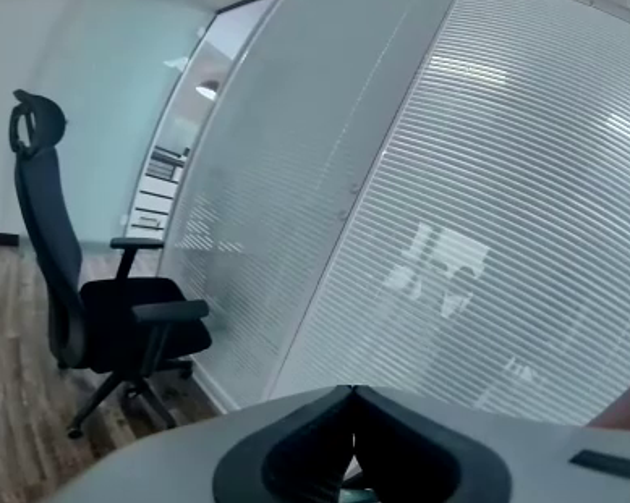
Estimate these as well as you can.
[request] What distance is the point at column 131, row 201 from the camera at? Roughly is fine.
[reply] Approx. 212 cm
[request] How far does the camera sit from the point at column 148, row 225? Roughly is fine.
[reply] Approx. 250 cm
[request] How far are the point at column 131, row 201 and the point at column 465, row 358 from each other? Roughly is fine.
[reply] Approx. 280 cm
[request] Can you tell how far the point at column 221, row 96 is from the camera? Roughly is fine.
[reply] Approx. 136 cm
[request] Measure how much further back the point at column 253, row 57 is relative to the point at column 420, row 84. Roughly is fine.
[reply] Approx. 53 cm
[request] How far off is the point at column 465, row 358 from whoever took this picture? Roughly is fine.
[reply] Approx. 58 cm
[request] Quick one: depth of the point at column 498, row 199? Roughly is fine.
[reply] Approx. 58 cm
